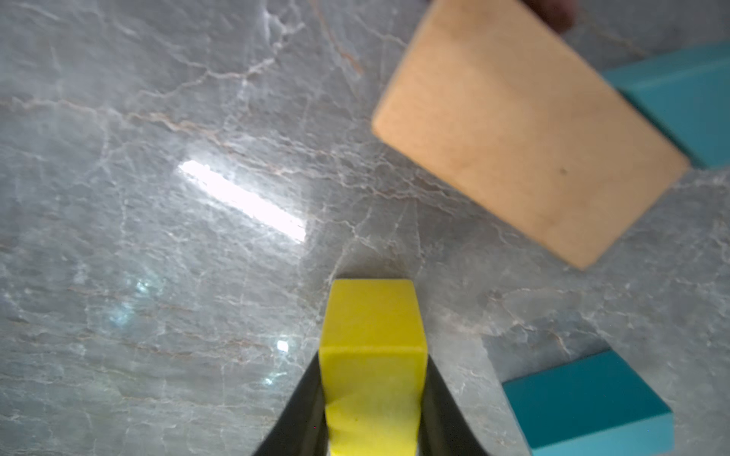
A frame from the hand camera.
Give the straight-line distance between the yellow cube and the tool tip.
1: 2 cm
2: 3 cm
2: 3 cm

